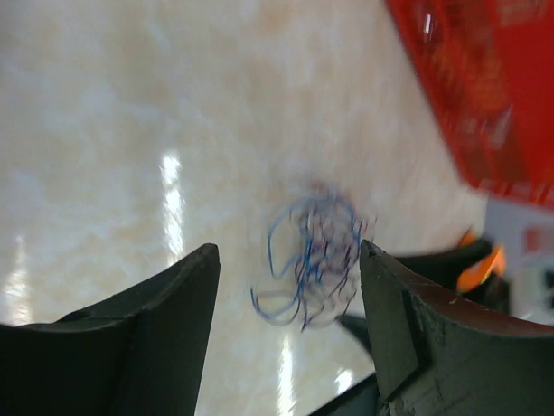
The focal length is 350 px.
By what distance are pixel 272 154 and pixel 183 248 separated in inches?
4.71

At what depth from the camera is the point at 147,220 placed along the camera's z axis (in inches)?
10.81

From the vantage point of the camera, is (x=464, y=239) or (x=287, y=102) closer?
(x=287, y=102)

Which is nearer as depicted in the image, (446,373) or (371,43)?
(446,373)

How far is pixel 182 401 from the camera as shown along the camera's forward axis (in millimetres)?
100

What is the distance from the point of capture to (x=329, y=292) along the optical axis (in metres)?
0.429

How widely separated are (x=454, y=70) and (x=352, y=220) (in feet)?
0.721

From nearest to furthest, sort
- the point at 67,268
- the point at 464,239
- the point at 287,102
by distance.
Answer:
1. the point at 67,268
2. the point at 287,102
3. the point at 464,239

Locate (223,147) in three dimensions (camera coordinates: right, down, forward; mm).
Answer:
(-46, -52, 305)

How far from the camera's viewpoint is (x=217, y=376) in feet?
1.129

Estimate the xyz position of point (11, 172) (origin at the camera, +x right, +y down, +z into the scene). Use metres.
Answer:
(-0.162, -0.022, 0.217)

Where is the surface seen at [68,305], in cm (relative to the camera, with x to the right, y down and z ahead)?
(-14.7, 6.8, 25.0)

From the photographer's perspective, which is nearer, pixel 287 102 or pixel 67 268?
pixel 67 268

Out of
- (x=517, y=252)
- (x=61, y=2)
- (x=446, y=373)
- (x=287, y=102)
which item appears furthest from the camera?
(x=517, y=252)

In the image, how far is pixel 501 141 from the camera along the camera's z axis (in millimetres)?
462

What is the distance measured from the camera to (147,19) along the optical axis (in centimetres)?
24.9

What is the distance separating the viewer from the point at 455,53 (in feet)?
1.315

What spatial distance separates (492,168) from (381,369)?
1.678ft

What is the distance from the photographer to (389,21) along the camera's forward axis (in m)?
0.412

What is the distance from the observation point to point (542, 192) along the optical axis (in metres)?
0.487

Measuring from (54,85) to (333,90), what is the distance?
0.257m

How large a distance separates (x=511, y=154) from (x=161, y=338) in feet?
1.737

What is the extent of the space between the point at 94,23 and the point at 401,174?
1.289 ft
